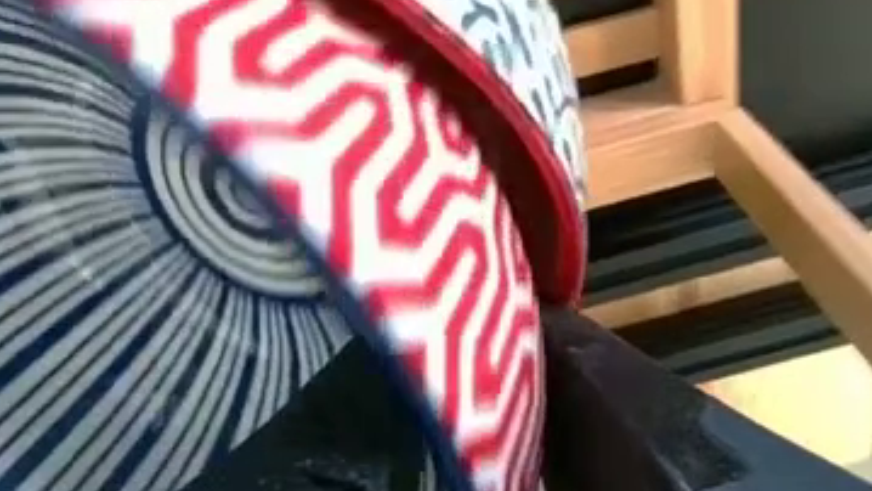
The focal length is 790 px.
- left or right from the gripper to the striped bowl at (61, 261): left
- end effector advance needed to reach the striped bowl at (61, 261): 30 millimeters
